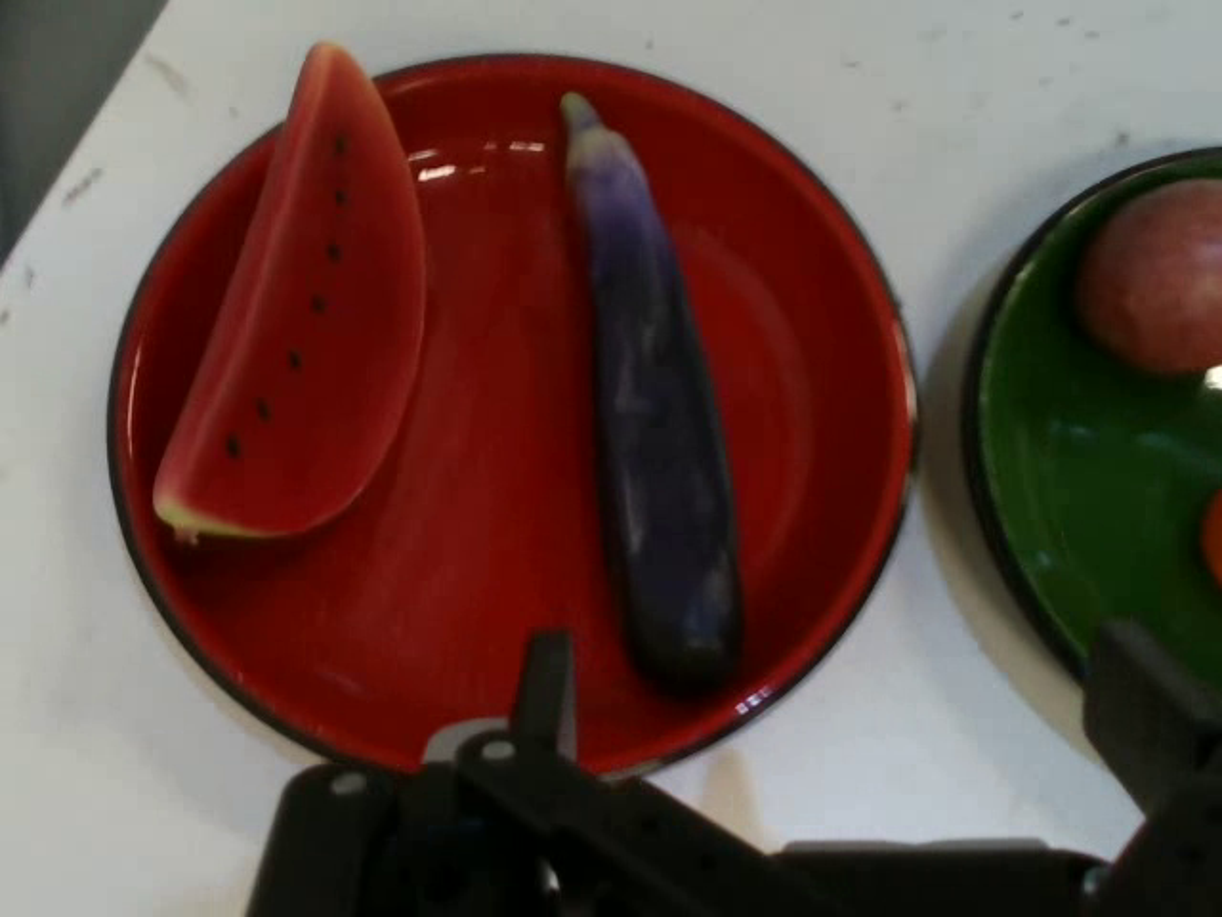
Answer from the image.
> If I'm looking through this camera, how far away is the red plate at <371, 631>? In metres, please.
Looks like 0.356 m.
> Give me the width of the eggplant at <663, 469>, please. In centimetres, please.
I'd say 3.5 cm.
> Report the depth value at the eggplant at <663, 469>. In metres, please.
I'd estimate 0.339 m.
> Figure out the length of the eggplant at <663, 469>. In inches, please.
Roughly 7.0 in at its longest.
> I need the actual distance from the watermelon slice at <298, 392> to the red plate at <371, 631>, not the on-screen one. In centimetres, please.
Approximately 8.0 cm.
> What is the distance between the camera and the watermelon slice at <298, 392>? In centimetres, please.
Its depth is about 32.5 cm.
